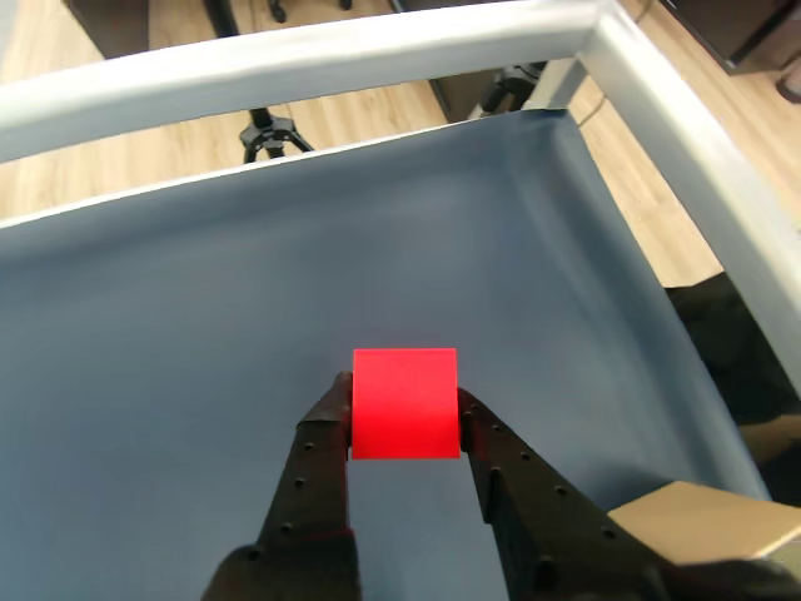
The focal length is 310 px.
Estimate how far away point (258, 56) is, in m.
0.19
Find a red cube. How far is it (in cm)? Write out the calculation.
Pixel: (403, 403)
Opposite edges: (406, 348), (406, 458)
Size in pixels = 458 - 348 = 110 px
Physical size: about 3.9 cm
Distance = focal length * physical size / size in pixels = 310 * 3.9 / 110 = 11.0 cm
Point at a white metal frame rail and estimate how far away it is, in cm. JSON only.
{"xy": [676, 113], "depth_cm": 19.7}
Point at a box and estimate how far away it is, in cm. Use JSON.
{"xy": [701, 518], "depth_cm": 16.7}
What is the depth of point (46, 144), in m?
0.19
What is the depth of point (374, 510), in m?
0.20
